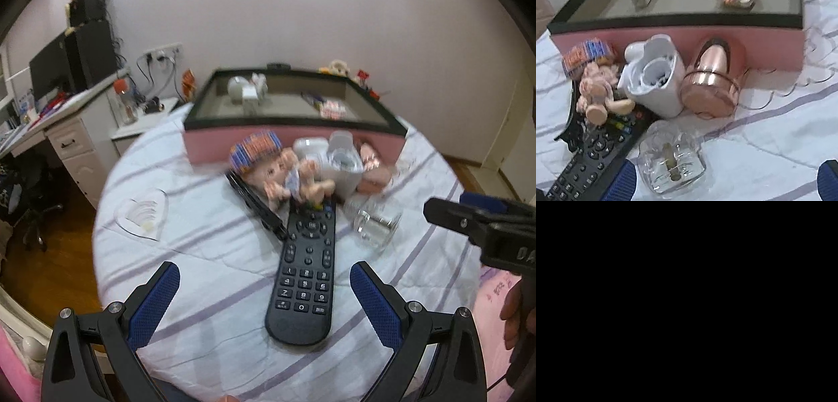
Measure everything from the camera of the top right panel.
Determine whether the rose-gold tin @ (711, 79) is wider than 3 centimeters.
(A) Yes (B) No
A
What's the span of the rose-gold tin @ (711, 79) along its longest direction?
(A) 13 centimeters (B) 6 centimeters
B
